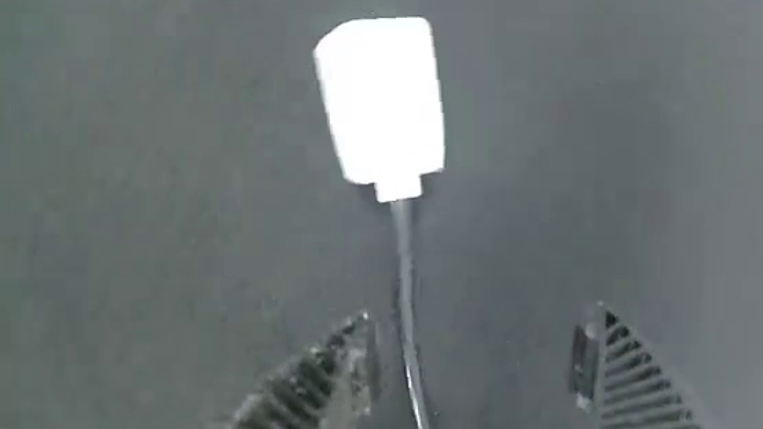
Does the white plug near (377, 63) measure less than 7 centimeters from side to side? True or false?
True.
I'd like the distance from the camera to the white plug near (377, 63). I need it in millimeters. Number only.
201
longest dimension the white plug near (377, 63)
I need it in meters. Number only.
0.059
